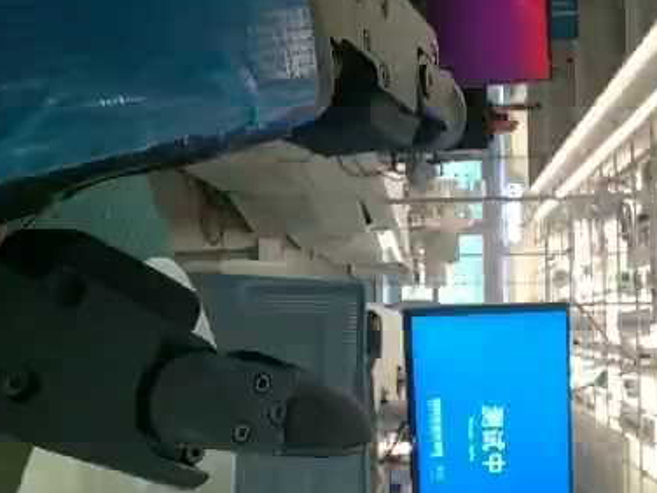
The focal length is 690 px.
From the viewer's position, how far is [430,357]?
1.42m

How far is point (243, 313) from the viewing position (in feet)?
3.95

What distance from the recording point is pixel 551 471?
1361 mm

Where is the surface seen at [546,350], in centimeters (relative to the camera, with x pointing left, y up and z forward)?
(-44.5, -21.3, 138.5)

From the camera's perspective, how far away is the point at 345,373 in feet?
3.69

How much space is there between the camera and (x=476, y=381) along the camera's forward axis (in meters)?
1.40

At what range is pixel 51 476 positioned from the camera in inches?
13.52

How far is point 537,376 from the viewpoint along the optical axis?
138.3cm

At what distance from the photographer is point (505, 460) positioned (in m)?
1.37

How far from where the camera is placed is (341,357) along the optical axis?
1.13 metres
